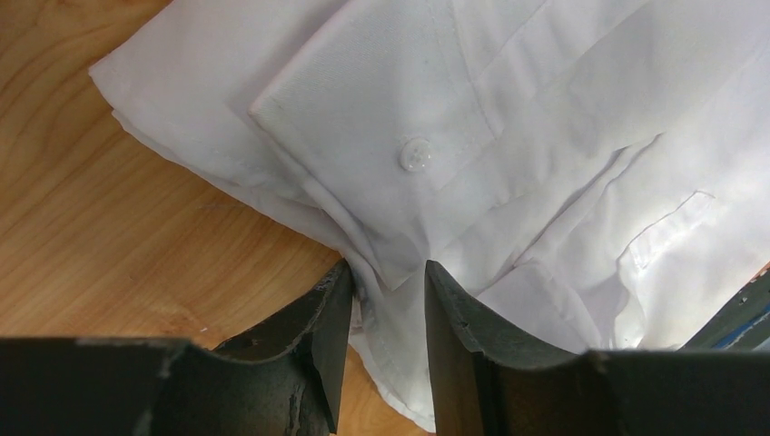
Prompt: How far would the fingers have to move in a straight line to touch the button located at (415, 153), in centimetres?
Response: 4.7 centimeters

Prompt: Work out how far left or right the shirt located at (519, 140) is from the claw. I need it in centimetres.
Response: Right 4.8 centimeters

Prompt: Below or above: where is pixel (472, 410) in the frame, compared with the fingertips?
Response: Below

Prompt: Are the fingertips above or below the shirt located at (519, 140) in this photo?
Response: Below

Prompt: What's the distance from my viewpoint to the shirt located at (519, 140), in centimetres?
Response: 14.5 centimeters

